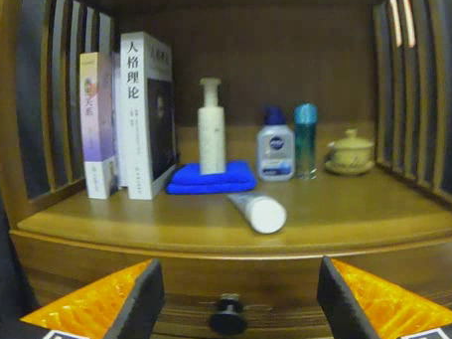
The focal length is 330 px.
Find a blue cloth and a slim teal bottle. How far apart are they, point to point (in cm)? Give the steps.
Blue cloth: at (192, 184), depth ≈ 47.3 cm
Slim teal bottle: at (306, 114), depth ≈ 53.0 cm
Difference across the image ≈ 21.7 cm
Depth difference = 53.0 − 47.3 = 5.7 cm
Straight-line distance = √(difference across the image² + depth difference²) = √(21.7² + 5.7²) = 22.4 cm
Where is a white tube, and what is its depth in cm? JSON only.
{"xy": [258, 206], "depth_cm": 32.6}
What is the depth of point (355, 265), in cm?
27.8
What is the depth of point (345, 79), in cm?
61.3
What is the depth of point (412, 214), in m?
0.346
